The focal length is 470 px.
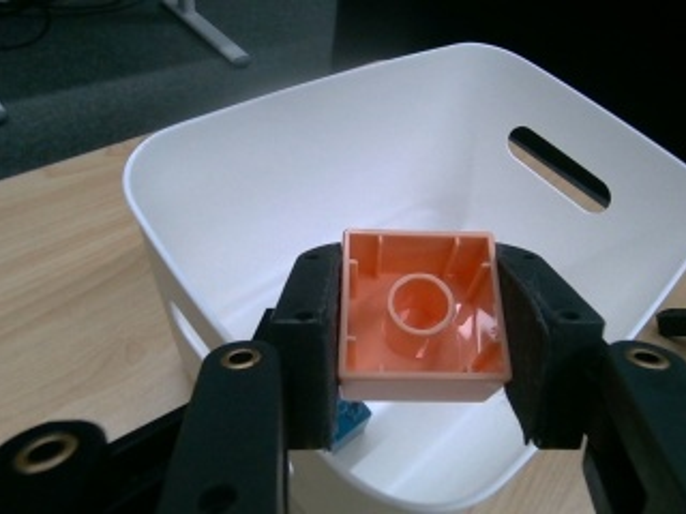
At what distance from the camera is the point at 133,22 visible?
66.41 inches

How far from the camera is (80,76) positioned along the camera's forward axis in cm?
145.3

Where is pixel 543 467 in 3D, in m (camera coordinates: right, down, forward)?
(0.125, 0.132, 0.281)

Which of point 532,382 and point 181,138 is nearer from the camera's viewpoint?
point 532,382

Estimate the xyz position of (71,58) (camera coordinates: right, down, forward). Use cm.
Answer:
(-84.7, -62.2, 149.8)

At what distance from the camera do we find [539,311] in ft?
0.245

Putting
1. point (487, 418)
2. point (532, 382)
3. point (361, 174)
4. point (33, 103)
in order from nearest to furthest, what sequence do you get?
1. point (532, 382)
2. point (487, 418)
3. point (361, 174)
4. point (33, 103)

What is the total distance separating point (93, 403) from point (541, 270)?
0.860 feet

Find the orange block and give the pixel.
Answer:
(425, 313)

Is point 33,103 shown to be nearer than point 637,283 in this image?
No

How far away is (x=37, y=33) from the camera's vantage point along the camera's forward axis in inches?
61.03

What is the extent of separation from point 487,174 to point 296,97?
17.9 cm

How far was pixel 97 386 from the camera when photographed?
0.271 m

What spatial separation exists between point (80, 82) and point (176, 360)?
4.788 feet

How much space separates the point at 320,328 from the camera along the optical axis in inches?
2.88

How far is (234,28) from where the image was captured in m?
1.788

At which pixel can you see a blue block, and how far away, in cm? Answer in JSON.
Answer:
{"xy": [348, 420], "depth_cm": 25.2}

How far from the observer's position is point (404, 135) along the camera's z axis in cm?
32.0

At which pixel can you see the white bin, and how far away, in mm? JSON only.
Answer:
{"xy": [236, 215], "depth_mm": 256}

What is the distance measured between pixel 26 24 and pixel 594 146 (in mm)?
1881
